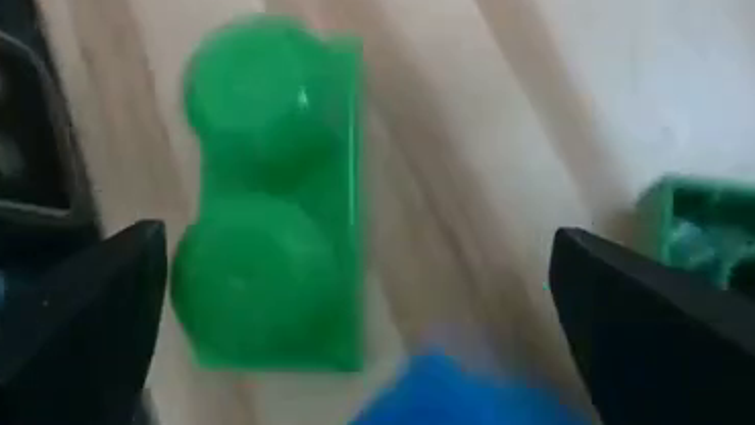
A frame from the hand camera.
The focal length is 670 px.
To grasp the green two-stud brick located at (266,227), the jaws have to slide left.
